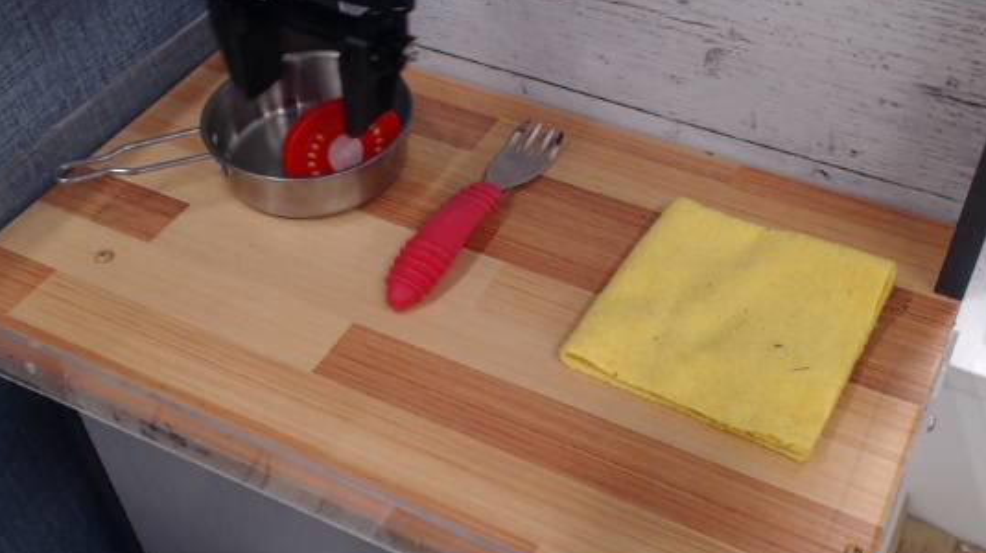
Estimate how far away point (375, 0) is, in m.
0.429
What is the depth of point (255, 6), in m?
0.461
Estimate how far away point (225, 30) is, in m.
0.464
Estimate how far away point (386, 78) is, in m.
0.473
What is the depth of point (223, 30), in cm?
46.5
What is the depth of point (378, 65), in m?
0.445
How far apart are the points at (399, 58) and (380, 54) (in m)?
0.008
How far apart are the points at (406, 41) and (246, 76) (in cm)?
8.4
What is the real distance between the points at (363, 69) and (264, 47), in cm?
7.0
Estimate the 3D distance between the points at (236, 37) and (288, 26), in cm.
2.4
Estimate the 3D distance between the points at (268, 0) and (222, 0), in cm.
1.8
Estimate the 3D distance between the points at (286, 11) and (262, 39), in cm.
3.3
